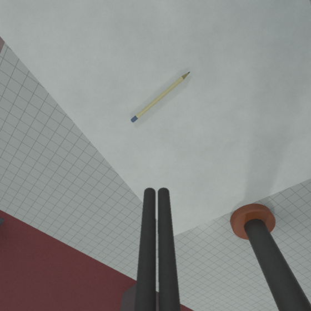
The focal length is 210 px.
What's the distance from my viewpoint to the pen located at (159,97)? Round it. around 34 centimetres
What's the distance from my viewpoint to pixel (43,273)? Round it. around 176 centimetres
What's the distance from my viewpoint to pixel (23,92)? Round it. around 35 centimetres
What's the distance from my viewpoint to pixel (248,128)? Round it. around 36 centimetres
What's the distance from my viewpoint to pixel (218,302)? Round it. around 61 centimetres
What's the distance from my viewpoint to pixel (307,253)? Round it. around 50 centimetres
